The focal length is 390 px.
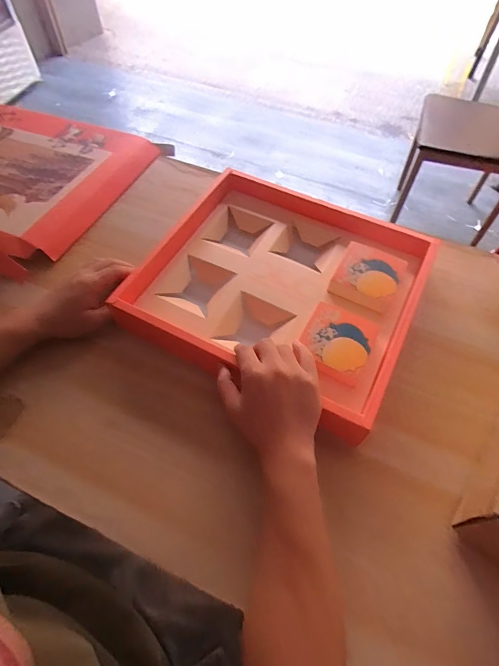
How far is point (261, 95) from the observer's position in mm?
2399

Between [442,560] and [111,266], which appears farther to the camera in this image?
[111,266]

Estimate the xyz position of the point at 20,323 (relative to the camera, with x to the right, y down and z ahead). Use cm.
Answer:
(-30.0, -1.2, 50.5)

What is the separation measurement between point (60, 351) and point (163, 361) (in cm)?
14.3

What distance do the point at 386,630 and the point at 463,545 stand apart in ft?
0.40

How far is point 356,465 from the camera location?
17.68 inches

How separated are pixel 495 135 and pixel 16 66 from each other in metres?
2.23

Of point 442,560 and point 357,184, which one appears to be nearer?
point 442,560

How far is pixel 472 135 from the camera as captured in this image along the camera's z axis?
145.0cm

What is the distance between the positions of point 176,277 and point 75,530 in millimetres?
391

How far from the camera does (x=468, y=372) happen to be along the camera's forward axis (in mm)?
521

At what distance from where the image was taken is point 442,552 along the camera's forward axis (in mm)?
403

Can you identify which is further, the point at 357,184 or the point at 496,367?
the point at 357,184

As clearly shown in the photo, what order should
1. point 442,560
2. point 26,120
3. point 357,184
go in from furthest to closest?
point 357,184
point 26,120
point 442,560

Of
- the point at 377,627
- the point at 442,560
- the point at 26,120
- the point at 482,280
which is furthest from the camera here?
the point at 26,120

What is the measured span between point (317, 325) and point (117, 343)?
0.27 meters

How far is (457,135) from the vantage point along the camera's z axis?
1.46 meters

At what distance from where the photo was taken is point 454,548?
0.41m

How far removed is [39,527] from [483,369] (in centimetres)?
64.6

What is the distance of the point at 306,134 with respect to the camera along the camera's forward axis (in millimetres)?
2084

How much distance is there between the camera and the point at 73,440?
0.47 m

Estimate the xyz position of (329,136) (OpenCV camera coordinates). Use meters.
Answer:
(0.439, -1.070, 2.104)

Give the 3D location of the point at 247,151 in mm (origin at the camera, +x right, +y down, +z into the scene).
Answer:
(-10, -954, 2033)
